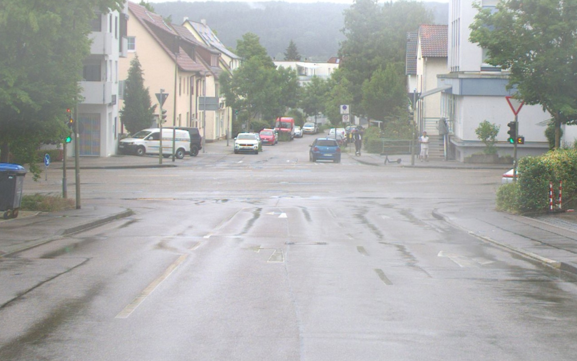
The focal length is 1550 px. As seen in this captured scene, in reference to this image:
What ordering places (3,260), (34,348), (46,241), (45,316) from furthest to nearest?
(46,241) → (3,260) → (45,316) → (34,348)

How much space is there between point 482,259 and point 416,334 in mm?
10924

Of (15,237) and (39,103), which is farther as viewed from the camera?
(39,103)

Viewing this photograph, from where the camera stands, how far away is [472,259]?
969 inches

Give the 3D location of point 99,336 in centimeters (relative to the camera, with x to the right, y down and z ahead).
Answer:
(-165, 135, 1355)

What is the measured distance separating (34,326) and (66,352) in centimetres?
192

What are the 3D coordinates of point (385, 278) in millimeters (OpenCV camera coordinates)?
(1279, 1284, 20296)

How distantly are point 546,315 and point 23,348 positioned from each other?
6063 mm

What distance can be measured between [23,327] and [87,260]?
29.2ft

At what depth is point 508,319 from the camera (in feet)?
50.0

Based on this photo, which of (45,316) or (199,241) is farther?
(199,241)

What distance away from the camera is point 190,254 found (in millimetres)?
24740

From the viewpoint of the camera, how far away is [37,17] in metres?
40.6

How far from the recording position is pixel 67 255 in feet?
80.3

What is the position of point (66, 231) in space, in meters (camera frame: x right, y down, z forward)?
(-4.53, 1.03, 31.71)

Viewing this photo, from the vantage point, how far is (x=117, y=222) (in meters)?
37.3

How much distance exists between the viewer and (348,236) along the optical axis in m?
30.8

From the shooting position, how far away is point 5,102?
4232 cm

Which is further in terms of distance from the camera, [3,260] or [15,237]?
[15,237]

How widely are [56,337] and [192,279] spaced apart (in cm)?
626

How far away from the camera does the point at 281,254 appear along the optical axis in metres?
24.6

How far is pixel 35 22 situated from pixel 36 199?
5.37 meters

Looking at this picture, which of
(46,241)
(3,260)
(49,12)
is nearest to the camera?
(3,260)
